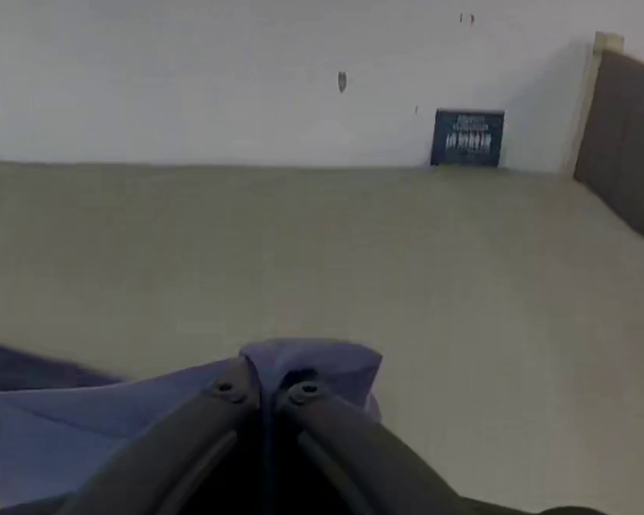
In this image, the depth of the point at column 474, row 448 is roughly 43.0 centimeters.
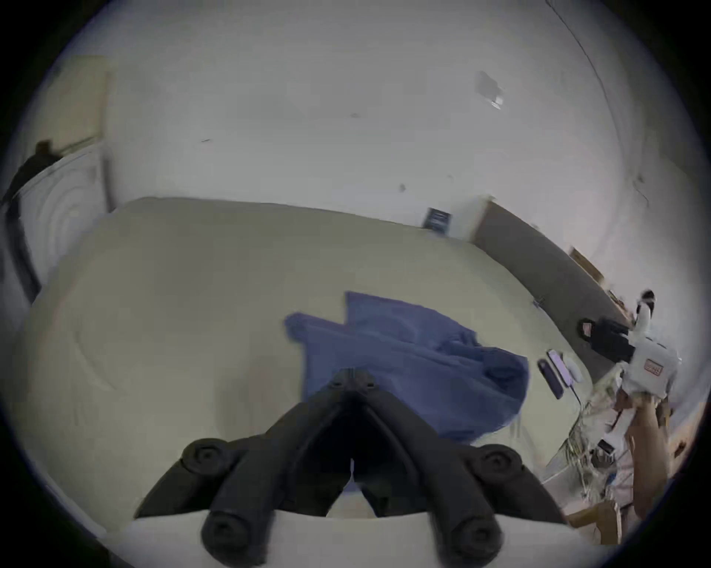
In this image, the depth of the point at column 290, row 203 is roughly 92.1 centimeters.
